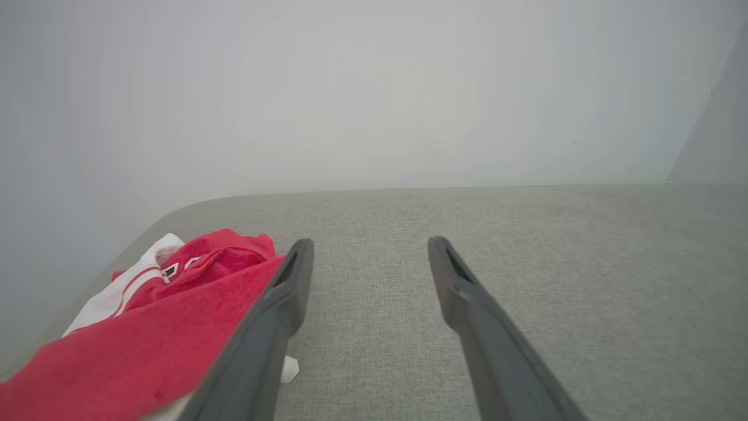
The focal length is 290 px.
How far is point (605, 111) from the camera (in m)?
0.55
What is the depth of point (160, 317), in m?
0.17
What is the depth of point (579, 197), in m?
0.41
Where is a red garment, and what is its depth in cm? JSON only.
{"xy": [115, 370], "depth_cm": 15.6}
